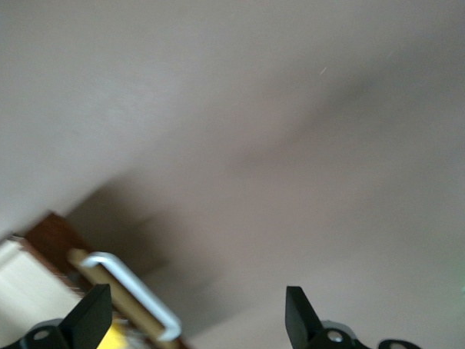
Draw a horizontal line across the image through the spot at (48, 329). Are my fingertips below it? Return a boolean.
false
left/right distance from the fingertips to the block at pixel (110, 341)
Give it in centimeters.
left 14.0
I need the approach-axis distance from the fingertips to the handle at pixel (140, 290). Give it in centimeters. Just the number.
22.7
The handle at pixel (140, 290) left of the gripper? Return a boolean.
true
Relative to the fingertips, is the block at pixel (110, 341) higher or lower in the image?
lower
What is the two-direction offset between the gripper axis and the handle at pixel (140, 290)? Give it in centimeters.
left 9.6, down 11.0
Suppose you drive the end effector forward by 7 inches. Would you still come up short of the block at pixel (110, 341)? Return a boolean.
true
